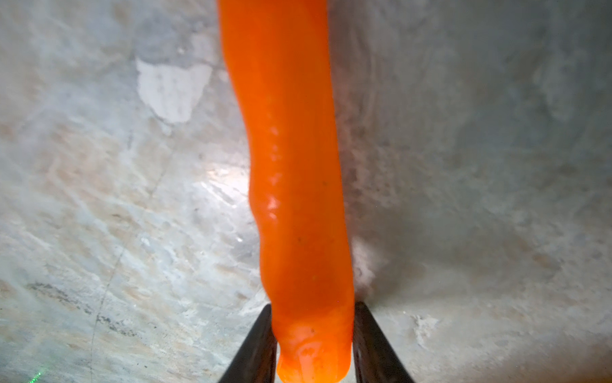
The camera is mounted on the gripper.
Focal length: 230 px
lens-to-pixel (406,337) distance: 0.10 meters
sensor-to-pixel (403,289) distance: 0.08 meters
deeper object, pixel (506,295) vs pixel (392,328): Pixel (392,328)
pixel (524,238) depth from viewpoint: 0.07 meters
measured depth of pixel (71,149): 0.07 meters
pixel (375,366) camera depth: 0.06 meters
